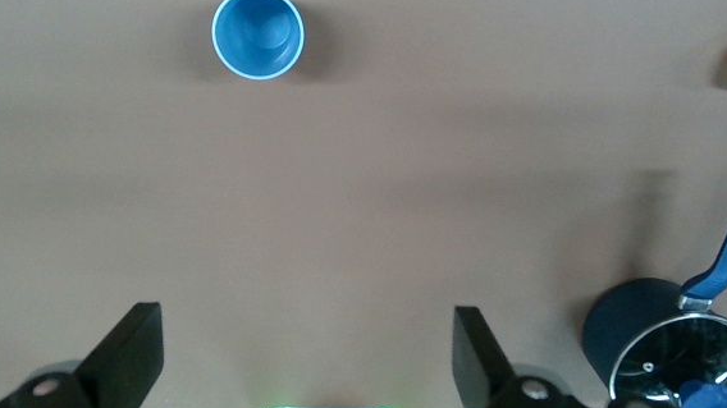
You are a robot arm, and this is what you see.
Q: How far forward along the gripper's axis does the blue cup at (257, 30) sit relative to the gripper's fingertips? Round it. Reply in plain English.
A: In the gripper's forward direction, the gap from the tips to the blue cup at (257, 30) measures 38 centimeters.
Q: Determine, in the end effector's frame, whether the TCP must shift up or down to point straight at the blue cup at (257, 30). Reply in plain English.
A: To aim directly at the blue cup at (257, 30), the end effector must shift, in its own frame, up.
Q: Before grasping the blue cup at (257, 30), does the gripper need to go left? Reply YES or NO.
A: YES.
